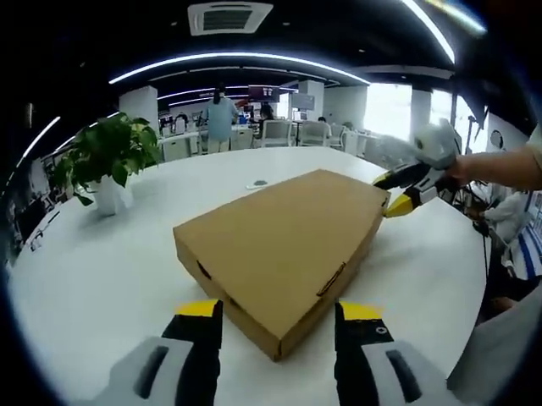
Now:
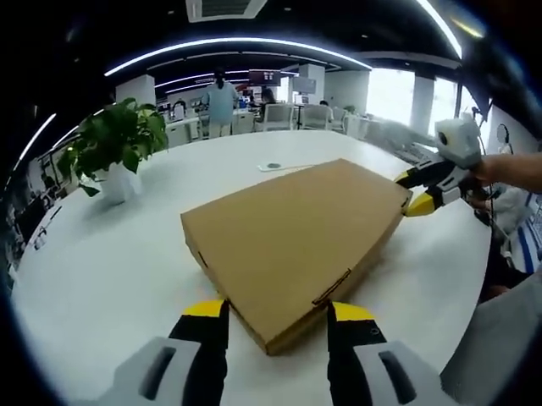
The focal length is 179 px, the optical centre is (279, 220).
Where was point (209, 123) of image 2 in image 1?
[208, 138]
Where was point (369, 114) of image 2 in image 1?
[367, 130]
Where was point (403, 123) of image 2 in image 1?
[400, 138]
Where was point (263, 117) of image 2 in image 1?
[262, 134]
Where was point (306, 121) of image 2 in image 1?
[305, 137]
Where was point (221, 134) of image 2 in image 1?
[220, 150]
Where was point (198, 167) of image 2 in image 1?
[188, 184]
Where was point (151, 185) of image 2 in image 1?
[142, 199]
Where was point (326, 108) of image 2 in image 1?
[324, 125]
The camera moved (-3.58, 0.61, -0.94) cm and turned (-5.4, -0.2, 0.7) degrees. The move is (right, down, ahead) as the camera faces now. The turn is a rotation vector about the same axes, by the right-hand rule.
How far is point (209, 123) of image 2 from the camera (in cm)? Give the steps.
In image 1: (208, 138)
Lens distortion: too large to triangulate
Estimated depth ~ 226.7 cm
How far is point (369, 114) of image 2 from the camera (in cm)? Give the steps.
In image 1: (367, 130)
Lens distortion: too large to triangulate
Estimated depth ~ 379.6 cm
